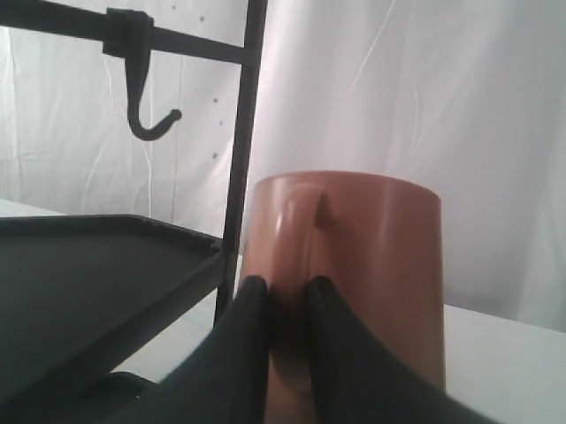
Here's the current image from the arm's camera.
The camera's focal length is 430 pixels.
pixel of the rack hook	column 133, row 103
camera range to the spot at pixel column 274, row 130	81.1 centimetres.
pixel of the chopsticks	No chopsticks visible.
